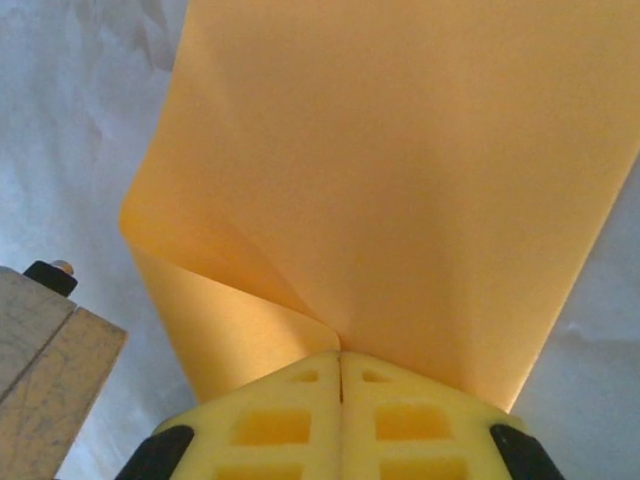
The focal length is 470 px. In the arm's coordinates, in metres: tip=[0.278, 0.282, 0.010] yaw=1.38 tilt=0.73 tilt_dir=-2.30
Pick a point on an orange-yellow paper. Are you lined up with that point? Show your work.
Orange-yellow paper: at (414, 101)
Going straight down, the gripper lands at: (347, 372)
Gap right in the picture ≈ 0.015 m
Gap up in the picture ≈ 0.054 m
Picture right, in the arm's axes = (cos(yaw), sin(yaw)) = (cos(1.38), sin(1.38)) = (0.190, 0.982)
Picture up, in the arm's axes = (-sin(yaw), cos(yaw)) = (-0.982, 0.190)
Move = gap right × picture right + gap up × picture up = 0.015 × (0.190, 0.982) + 0.054 × (-0.982, 0.190) = (-0.050, 0.025) m
Target = tip + move = (0.278, 0.282) + (-0.050, 0.025) = (0.228, 0.307) m
Distance to move = √((-0.050)² + 0.025²) = 0.056 m
Lined up (within 0.02 m)? 0.056 ≥ 0.02, so no
